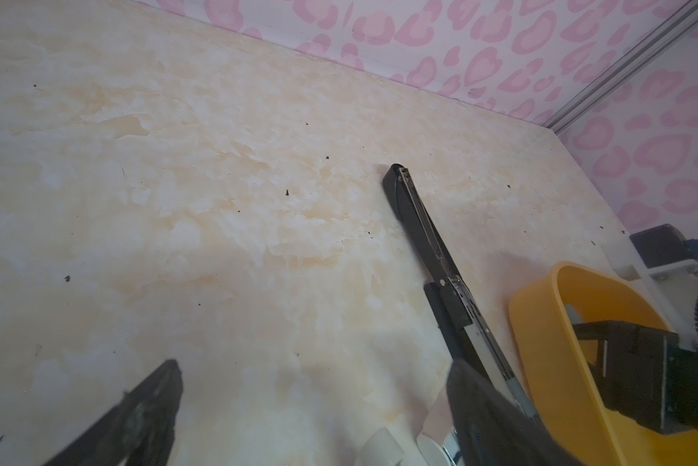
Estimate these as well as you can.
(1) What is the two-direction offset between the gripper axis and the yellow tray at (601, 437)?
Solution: Go 218 mm to the right and 143 mm down.
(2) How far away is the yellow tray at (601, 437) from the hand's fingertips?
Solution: 266 mm from the fingertips.
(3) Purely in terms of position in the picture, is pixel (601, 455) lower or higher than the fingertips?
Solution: Pixel (601, 455) is lower in the picture.
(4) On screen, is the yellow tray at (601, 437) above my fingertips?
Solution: No.
